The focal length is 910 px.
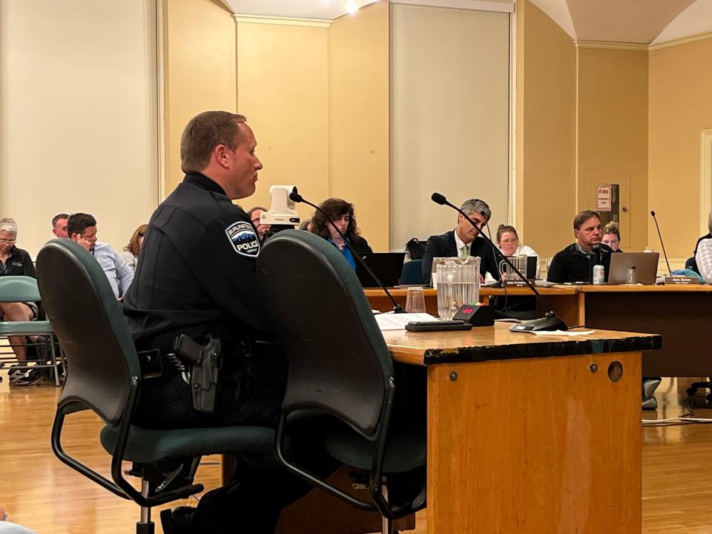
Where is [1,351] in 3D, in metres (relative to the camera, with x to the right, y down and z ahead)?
(-3.06, 0.73, 7.86)

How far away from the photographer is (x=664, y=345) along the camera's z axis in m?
4.96

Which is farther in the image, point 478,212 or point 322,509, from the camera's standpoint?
point 478,212

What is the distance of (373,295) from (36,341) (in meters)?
3.68

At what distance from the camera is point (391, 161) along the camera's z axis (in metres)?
8.96

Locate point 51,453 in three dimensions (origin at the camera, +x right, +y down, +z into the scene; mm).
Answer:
(-1427, 874, 4254)

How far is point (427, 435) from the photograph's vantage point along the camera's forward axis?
5.96 ft

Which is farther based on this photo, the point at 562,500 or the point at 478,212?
the point at 478,212

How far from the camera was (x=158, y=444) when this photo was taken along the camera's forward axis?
6.63ft

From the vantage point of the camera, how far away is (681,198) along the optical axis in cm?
936

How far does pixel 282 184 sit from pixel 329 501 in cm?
594

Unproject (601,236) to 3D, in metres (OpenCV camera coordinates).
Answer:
(1.62, -0.20, 5.98)

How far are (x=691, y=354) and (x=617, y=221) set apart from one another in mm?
4884

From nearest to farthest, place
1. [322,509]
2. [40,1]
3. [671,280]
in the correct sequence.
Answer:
[322,509], [671,280], [40,1]

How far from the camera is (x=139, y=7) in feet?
27.0

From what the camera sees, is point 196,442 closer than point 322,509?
Yes

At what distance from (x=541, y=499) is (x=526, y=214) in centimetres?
754

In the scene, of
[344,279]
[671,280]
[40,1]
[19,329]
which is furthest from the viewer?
[40,1]

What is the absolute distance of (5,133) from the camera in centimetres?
787

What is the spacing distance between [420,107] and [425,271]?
12.6ft

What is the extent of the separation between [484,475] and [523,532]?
6.2 inches

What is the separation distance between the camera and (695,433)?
457cm

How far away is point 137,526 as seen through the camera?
228 centimetres
